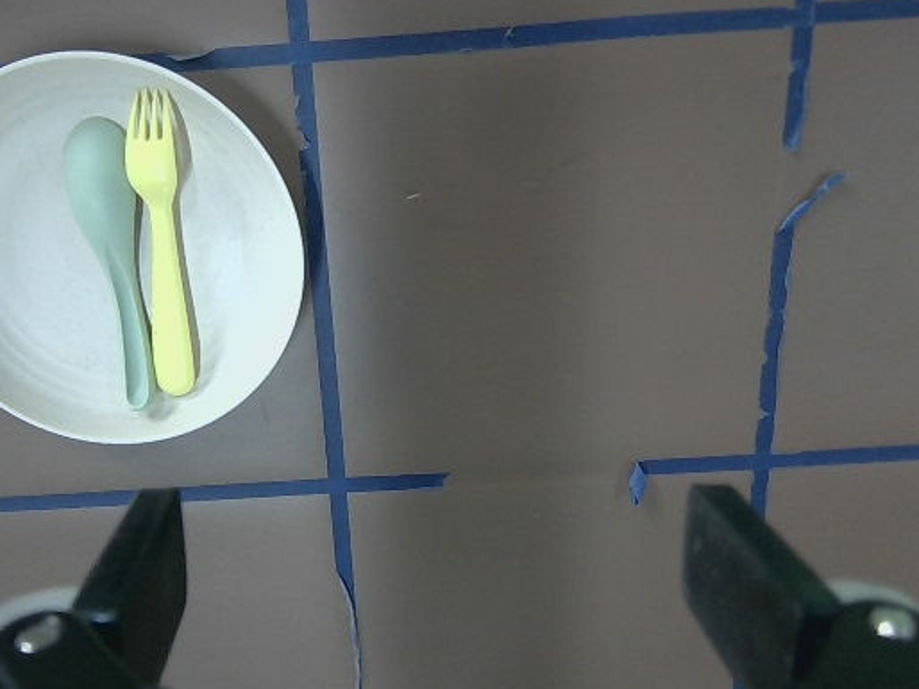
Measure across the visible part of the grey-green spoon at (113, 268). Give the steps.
True size ≈ 14.9 cm
Edge pixels: (87, 119), (138, 408)
Size in pixels = √((138 − 87)² + (408 − 119)²) = 293 px
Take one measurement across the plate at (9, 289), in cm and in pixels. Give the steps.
True size ≈ 19.7 cm
Edge pixels: (101, 52), (101, 441)
Size in pixels = 441 − 52 = 389 px
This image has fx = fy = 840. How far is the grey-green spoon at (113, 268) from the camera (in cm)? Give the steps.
Distance from the camera = focal length × true size / size in pixels = 840 × 14.9 / 293 = 42.7 cm
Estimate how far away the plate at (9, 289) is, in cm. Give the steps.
Distance from the camera = focal length × true size / size in pixels = 840 × 19.7 / 389 = 42.5 cm
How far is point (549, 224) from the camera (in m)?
0.428
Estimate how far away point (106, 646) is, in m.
0.105
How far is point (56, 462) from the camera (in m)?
0.475
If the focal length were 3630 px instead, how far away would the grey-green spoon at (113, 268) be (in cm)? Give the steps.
Distance from the camera = focal length × true size / size in pixels = 3630 × 14.9 / 293 = 184.6 cm
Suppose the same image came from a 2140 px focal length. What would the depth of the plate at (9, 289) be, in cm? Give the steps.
Distance from the camera = focal length × true size / size in pixels = 2140 × 19.7 / 389 = 108.4 cm
